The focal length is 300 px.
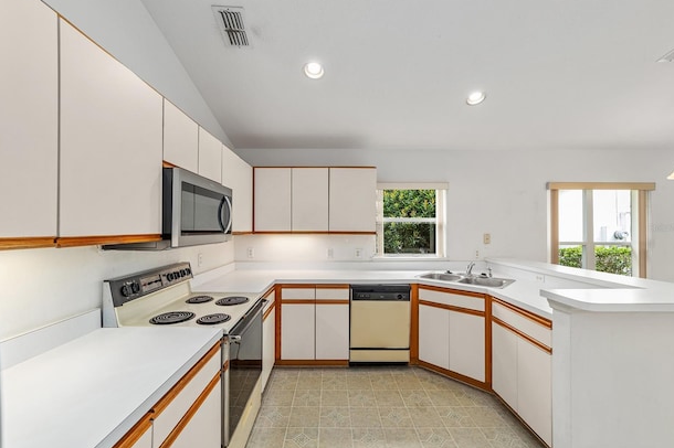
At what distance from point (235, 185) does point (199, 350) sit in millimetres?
1684

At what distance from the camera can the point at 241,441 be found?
1721mm

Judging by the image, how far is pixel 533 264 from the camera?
288cm

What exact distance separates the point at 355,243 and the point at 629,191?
328 centimetres

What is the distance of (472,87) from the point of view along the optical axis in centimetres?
257

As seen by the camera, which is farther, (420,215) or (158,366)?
(420,215)

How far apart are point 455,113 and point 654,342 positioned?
219 cm

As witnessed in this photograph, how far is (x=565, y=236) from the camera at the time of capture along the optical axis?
3549mm

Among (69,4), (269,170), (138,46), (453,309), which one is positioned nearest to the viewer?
(69,4)

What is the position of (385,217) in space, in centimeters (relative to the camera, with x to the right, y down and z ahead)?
(57, -7, 360)

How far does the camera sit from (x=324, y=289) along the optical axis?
2889 mm

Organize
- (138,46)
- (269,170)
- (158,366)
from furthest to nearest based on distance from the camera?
(269,170)
(138,46)
(158,366)

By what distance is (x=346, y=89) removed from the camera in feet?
8.50

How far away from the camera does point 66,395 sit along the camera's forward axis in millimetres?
863

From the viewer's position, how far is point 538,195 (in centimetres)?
349

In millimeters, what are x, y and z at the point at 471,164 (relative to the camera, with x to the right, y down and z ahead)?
(1539, -679, 3500)

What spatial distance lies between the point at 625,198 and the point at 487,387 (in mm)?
2944

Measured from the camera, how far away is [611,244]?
3548 mm

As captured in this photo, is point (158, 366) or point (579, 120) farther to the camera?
point (579, 120)

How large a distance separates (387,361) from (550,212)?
99.2 inches

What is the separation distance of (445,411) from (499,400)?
0.47m

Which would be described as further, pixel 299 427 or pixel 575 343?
pixel 299 427

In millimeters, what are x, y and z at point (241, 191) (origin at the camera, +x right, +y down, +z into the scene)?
(-882, -301, 2792)
